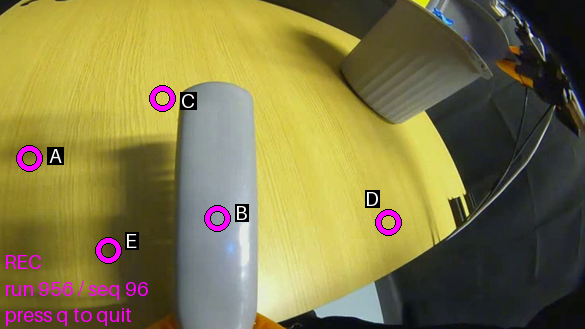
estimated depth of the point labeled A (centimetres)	11
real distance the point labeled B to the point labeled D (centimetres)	26
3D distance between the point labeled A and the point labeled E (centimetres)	10
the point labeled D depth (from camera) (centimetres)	29
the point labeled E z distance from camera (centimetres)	12
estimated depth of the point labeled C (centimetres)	20
